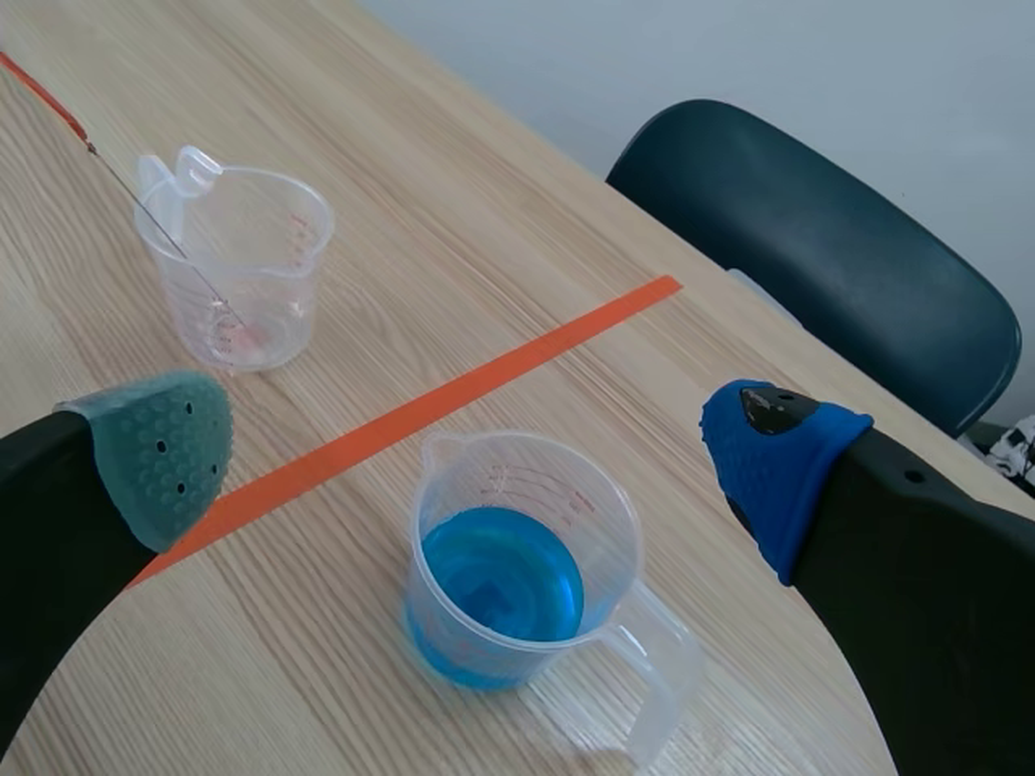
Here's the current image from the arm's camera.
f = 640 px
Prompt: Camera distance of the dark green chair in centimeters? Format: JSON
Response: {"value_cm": 60.0}

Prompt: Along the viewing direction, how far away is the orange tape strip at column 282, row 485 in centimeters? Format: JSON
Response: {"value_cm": 32.5}

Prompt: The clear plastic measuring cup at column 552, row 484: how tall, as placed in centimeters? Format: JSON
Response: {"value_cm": 8.6}

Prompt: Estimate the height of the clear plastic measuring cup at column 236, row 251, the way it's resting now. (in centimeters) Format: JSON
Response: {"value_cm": 8.8}

